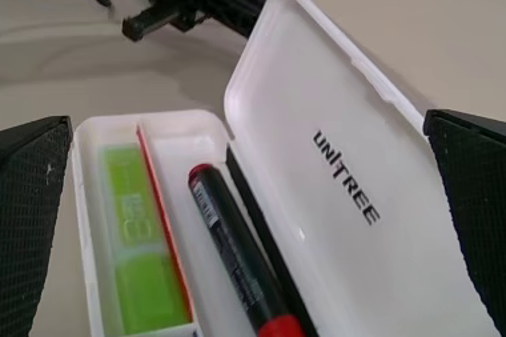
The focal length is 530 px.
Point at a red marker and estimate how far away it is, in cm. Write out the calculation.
Pixel: (277, 329)
Edge pixels: (240, 296), (274, 279)
Apparent span = √((274 - 240)² + (296 - 279)²) = 38 px
Actual span ≈ 1.7 cm
Distance = focal length × actual span / apparent span = 530 × 1.7 / 38 = 23.7 cm
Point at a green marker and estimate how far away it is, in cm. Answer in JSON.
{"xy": [144, 273], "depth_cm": 23.2}
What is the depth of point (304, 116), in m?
0.267
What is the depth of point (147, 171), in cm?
28.7
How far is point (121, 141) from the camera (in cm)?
30.6
